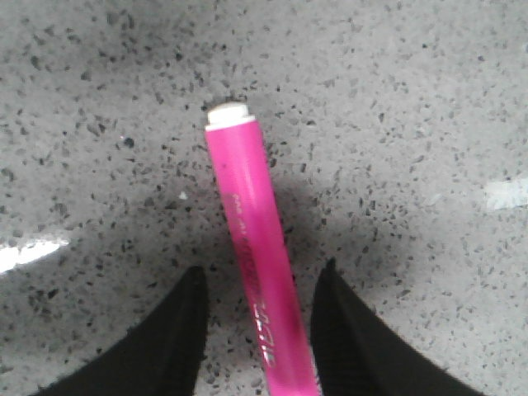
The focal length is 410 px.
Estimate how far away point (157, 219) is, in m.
0.126
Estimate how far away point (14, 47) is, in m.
0.111
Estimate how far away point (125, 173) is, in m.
0.122
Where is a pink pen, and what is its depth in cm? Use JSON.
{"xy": [233, 135], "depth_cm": 11.5}
